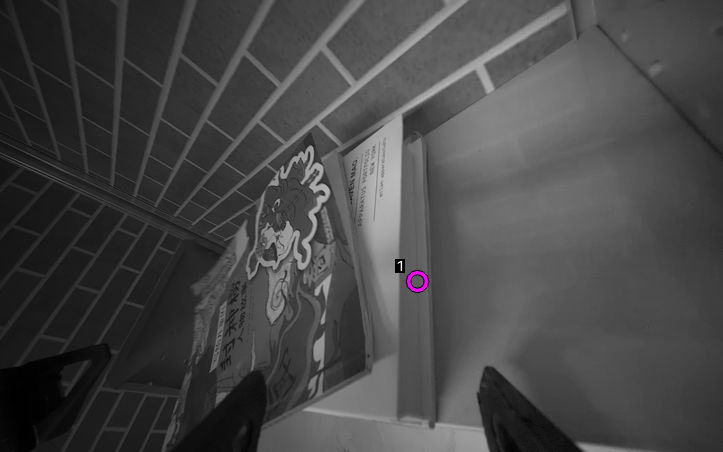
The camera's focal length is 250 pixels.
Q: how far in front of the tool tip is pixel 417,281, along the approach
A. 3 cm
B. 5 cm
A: B.
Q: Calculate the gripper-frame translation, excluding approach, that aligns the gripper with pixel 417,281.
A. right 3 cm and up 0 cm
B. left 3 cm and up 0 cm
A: A.
